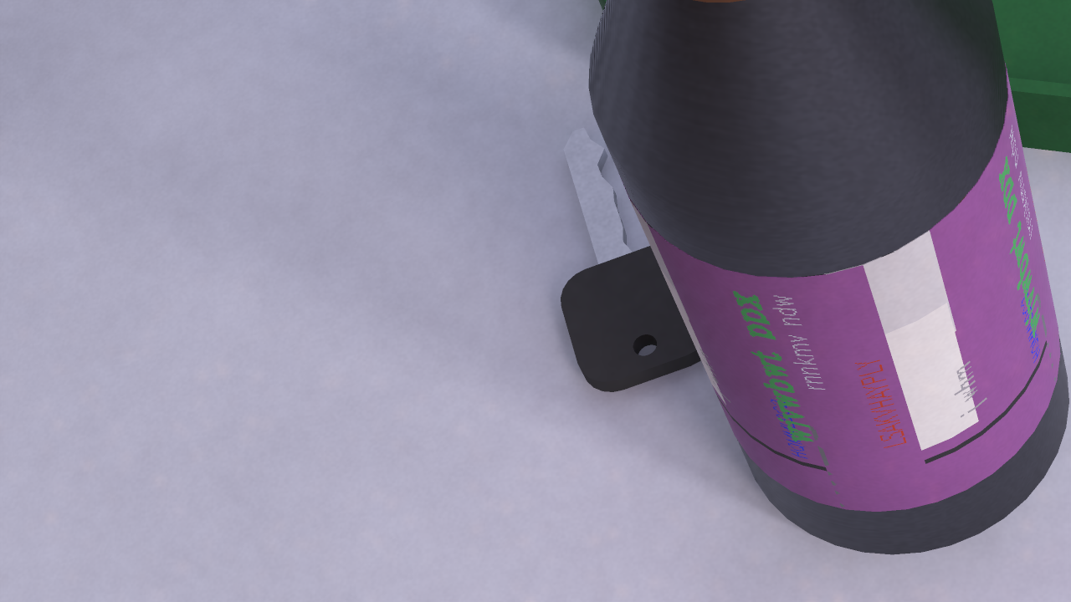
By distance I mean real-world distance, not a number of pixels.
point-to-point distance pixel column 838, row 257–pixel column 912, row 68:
3 centimeters
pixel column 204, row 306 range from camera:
44 centimeters
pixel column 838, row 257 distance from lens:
31 centimeters
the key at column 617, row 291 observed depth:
41 centimeters
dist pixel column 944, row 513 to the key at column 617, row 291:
7 centimeters
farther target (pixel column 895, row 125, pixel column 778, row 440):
Pixel column 778, row 440
